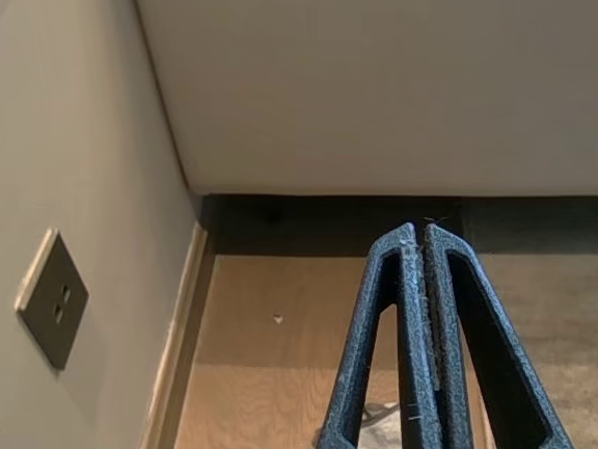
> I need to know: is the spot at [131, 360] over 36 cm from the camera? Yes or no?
yes
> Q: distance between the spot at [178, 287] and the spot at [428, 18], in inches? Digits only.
18.6
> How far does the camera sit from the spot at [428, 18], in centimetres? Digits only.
75.8
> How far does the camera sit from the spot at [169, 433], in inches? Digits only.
33.1
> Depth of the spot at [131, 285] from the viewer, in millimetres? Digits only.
758
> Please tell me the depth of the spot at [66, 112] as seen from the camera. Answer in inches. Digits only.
23.9
